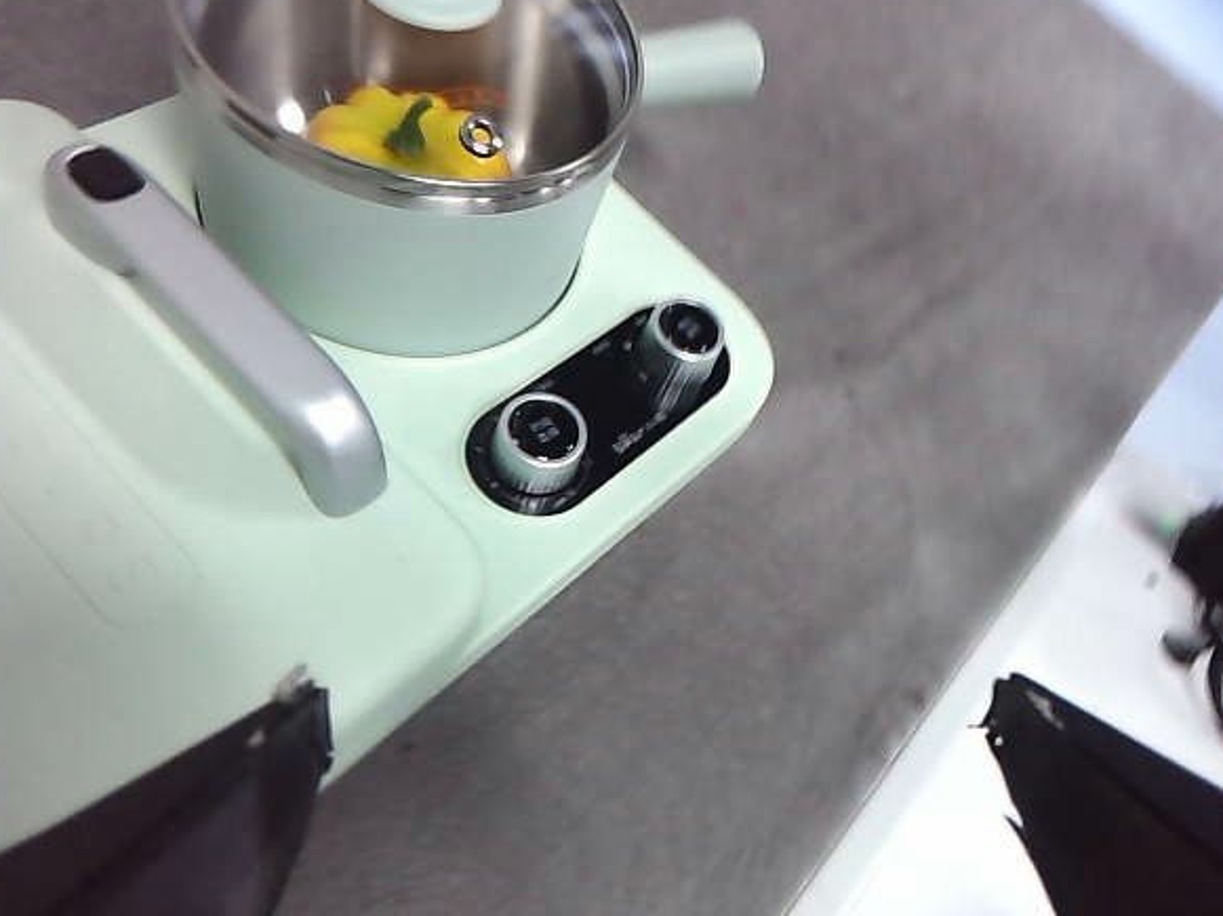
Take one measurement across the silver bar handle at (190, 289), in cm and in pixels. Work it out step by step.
True span ≈ 14.2 cm
Edge pixels: (61, 152), (379, 491)
Span in the image = √((379 - 61)² + (491 - 152)²) = 465 px
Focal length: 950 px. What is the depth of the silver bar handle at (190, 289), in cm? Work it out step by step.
Distance = focal length · true span / span in the image = 950 · 14.2 / 465 = 29.0 cm
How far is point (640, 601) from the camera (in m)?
0.41
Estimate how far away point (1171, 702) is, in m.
0.47
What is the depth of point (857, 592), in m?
0.45
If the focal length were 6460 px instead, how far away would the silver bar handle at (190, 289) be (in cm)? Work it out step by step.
Distance = focal length · true span / span in the image = 6460 · 14.2 / 465 = 197.3 cm
